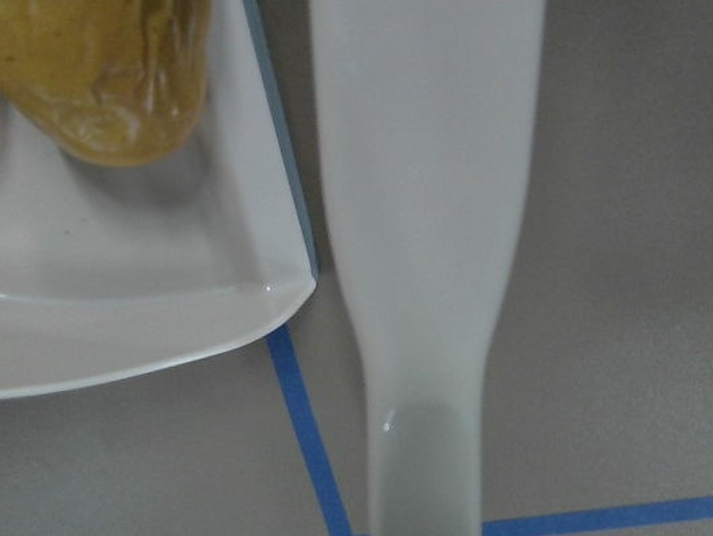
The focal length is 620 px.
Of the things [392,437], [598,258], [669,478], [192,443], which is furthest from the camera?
[192,443]

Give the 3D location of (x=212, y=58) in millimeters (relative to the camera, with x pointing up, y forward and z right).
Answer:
(69, 207, -47)

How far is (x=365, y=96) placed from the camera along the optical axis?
15.2 centimetres

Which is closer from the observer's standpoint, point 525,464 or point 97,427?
point 525,464

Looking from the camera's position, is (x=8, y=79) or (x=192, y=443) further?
(x=192, y=443)

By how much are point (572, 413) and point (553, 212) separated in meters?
0.08

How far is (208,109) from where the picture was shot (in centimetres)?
21.2

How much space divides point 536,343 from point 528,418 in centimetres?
3.1

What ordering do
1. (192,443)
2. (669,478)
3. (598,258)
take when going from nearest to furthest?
(598,258) → (669,478) → (192,443)

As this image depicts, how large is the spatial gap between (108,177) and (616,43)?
178mm

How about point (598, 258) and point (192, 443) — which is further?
point (192, 443)

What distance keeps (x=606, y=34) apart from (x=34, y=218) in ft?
0.69

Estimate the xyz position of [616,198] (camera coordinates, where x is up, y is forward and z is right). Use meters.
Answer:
(0.023, 0.203, 0.086)

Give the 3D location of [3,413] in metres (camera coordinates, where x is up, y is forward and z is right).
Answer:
(-0.063, 0.272, -0.154)

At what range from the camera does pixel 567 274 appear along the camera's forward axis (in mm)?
214

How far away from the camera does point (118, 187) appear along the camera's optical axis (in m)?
0.23

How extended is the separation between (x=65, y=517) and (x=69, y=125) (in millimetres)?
198

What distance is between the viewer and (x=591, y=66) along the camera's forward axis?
19.2 cm

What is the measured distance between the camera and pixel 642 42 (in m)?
0.19

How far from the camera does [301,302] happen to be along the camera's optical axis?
229 millimetres

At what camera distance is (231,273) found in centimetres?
23.0

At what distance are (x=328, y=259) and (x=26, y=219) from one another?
4.61 inches

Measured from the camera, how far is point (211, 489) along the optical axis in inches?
10.52
